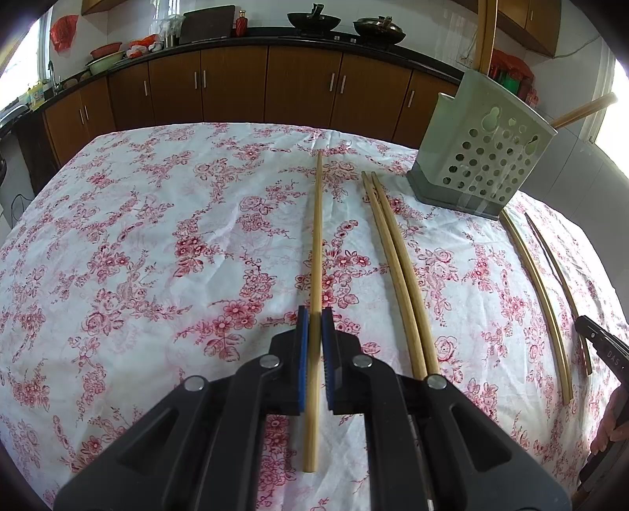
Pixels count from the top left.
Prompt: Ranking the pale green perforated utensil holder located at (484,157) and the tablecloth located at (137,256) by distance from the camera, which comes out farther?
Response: pale green perforated utensil holder

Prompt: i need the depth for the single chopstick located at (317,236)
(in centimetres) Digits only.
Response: 16.7

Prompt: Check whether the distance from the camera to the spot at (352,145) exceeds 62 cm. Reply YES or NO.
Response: NO.

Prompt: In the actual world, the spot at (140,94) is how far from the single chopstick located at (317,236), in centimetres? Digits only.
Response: 167.6

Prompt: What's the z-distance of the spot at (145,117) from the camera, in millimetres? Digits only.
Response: 1092

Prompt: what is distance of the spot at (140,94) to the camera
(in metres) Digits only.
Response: 0.958

